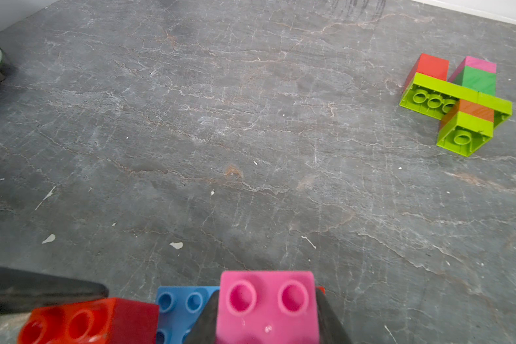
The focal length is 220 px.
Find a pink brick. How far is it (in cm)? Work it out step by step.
Pixel: (266, 329)
Edge pixels: (217, 322), (317, 322)
Apparent span = 317 − 217 = 100 px
Real span ≈ 3.1 cm
Distance = focal length × real span ÷ apparent span = 220 × 3.1 ÷ 100 = 6.8 cm
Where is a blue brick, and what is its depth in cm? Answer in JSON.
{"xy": [181, 302], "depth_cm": 11.9}
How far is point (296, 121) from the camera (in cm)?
26.1
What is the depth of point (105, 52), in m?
0.329
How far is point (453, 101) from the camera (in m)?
0.239
